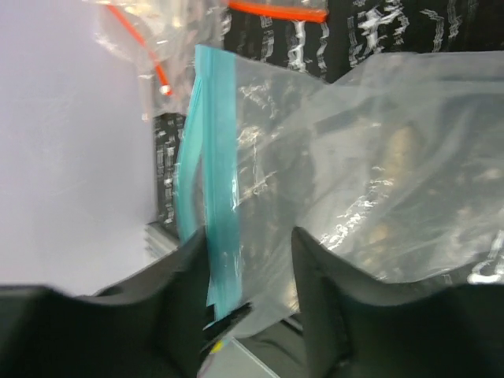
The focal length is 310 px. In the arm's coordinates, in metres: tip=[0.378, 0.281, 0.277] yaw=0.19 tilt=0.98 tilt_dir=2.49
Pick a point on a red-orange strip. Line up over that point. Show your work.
Red-orange strip: pixel (298, 13)
Where the gripper would land: (423, 174)
Gap right in the image ~ -0.164 m
Gap up in the image ~ 0.195 m
Image right, in the arm's axes = (cos(yaw), sin(yaw)) = (cos(0.19), sin(0.19)) = (0.982, 0.189)
Image up, in the arm's axes = (-sin(yaw), cos(yaw)) = (-0.189, 0.982)
Move = gap right * image right + gap up * image up = -0.164 * (0.982, 0.189) + 0.195 * (-0.189, 0.982) = (-0.198, 0.160) m
Target = tip + move = (0.378, 0.281) + (-0.198, 0.160) = (0.180, 0.441) m
Distance to move = sqrt((-0.198)**2 + 0.160**2) = 0.255 m
Already lined up (within 0.02 m)? 0.255 >= 0.02, so no
